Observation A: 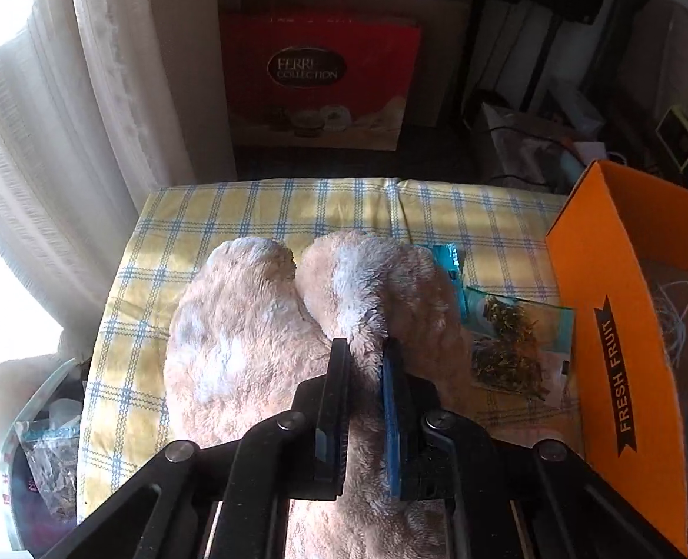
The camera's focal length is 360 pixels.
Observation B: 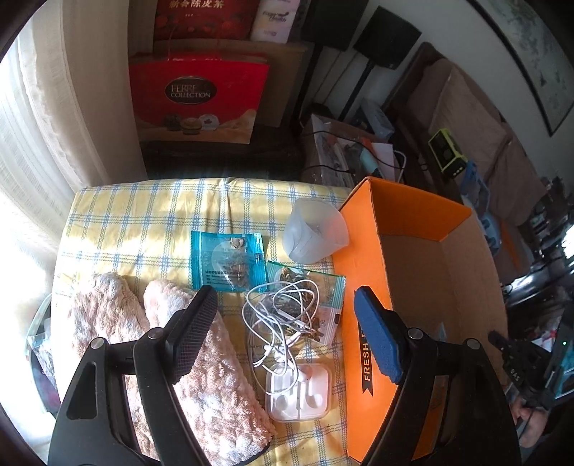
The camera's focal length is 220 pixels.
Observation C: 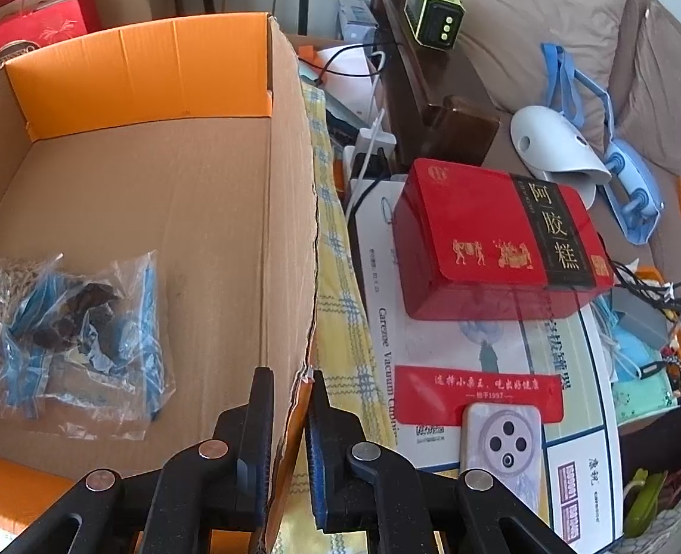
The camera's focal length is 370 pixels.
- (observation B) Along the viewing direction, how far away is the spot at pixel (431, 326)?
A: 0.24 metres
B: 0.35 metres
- A: 0.24 metres
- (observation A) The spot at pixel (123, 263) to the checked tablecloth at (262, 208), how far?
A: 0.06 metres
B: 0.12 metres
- B: 0.12 metres
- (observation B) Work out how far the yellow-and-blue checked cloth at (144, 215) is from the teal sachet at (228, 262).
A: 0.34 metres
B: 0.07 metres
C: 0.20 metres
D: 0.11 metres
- D: 0.11 metres
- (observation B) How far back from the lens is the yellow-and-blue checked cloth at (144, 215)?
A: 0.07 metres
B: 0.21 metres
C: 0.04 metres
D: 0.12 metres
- B: 0.21 metres
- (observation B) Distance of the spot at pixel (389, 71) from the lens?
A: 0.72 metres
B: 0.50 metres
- A: 0.72 metres
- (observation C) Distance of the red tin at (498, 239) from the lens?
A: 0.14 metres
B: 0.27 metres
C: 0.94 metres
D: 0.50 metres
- B: 0.27 metres
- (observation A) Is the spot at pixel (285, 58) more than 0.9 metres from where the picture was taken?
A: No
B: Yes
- A: No
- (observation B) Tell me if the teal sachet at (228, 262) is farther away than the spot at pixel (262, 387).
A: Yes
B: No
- A: Yes
